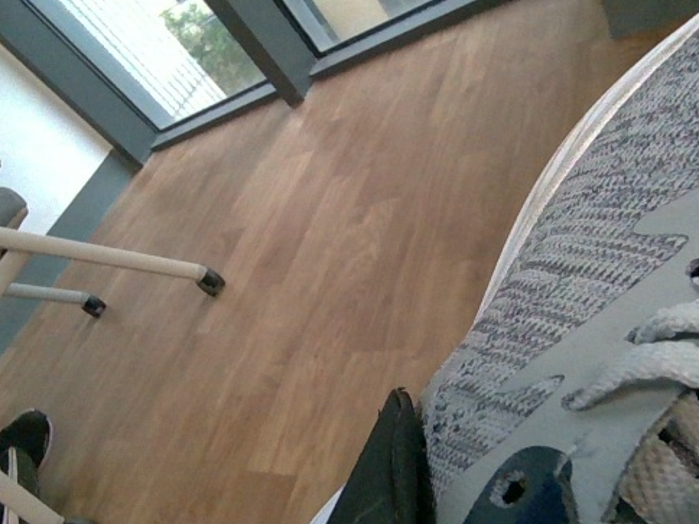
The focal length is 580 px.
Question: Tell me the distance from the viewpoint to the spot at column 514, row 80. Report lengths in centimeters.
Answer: about 104.6cm

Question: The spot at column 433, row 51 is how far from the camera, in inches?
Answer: about 52.3in

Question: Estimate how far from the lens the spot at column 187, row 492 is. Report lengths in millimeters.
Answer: about 858mm

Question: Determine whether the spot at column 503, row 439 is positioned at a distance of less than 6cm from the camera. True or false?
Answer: false

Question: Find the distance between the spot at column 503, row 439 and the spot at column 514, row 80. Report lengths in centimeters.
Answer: about 106.9cm

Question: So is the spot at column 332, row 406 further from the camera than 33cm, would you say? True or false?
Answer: true

